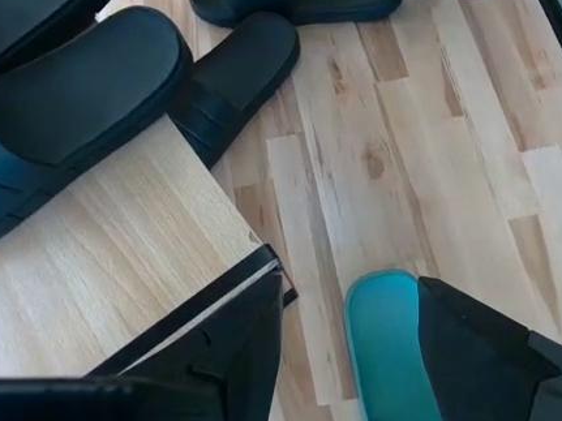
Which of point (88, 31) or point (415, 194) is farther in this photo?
point (415, 194)

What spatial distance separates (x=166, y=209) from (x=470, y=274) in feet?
0.948

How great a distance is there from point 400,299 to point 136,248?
23.3 cm

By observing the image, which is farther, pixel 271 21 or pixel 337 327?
pixel 271 21

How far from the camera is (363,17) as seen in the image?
0.509 metres

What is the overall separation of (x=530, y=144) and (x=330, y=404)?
341 millimetres

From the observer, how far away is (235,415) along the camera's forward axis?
0.214 ft

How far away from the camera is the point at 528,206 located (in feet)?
1.355

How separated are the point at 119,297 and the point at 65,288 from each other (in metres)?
0.038

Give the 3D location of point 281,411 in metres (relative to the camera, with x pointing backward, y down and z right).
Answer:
(-0.380, 0.184, 0.000)

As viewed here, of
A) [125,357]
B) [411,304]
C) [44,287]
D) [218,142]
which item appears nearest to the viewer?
[125,357]

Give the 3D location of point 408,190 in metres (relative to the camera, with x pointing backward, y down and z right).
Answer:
(-0.436, -0.021, 0.135)

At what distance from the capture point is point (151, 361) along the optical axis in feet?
0.209

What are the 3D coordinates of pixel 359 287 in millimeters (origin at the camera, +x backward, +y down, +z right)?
(-391, 72, 74)

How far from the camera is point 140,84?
0.310 meters

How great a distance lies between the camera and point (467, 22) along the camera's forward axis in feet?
1.635

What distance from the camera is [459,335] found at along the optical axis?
0.255 ft

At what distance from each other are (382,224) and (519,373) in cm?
37.5

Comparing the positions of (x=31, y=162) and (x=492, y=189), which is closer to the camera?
(x=31, y=162)

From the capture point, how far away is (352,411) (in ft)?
1.220

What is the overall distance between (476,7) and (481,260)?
1.048 ft

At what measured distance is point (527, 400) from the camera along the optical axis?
0.057 meters

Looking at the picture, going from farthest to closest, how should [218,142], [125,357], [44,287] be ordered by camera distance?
[218,142], [44,287], [125,357]
